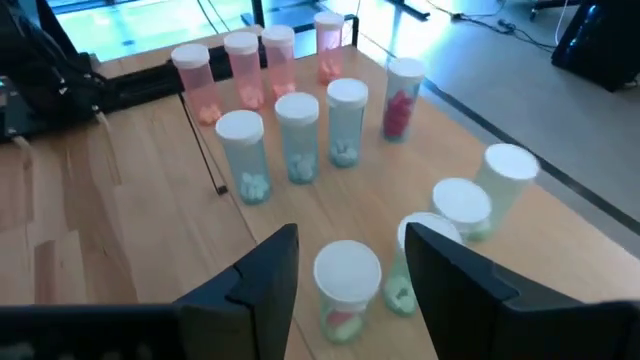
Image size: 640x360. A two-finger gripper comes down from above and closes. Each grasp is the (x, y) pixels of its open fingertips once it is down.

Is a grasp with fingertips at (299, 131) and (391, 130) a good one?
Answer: No

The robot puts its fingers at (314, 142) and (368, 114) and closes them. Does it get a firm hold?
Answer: No

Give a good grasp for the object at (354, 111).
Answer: [[317, 103], [375, 155]]

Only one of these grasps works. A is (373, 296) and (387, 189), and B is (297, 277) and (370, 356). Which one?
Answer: B

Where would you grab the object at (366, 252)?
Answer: [[292, 294], [396, 307]]

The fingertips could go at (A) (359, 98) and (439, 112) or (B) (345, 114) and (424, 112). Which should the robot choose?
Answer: A

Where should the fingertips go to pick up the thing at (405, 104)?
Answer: [[368, 98], [431, 107]]

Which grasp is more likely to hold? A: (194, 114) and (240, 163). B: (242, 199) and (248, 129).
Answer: B

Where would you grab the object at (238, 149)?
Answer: [[218, 162], [276, 166]]

